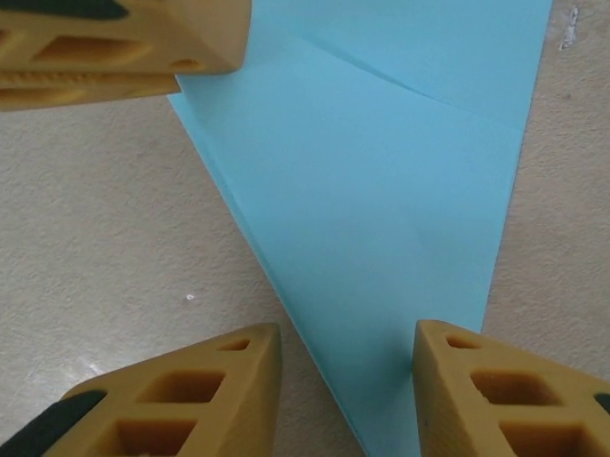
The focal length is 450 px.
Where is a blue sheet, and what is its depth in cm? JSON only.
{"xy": [360, 147], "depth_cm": 11.0}
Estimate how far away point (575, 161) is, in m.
0.110
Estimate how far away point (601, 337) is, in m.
0.105
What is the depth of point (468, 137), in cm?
11.1
